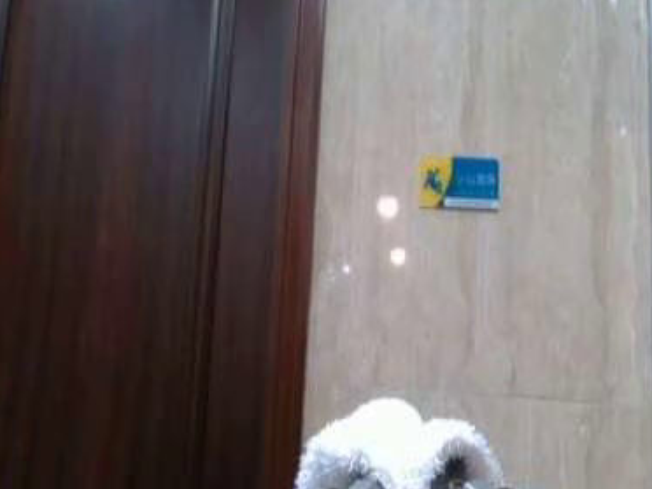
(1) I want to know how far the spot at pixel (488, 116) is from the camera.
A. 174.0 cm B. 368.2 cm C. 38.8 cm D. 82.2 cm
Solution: D
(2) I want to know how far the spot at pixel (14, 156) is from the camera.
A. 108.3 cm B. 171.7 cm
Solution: A
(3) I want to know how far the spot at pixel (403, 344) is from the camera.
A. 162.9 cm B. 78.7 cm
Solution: B
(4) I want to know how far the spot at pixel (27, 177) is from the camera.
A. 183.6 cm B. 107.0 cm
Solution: B
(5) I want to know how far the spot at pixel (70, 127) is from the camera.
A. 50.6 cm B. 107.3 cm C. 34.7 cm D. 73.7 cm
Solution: B
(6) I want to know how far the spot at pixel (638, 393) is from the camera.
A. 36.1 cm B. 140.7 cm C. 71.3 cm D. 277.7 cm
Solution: C
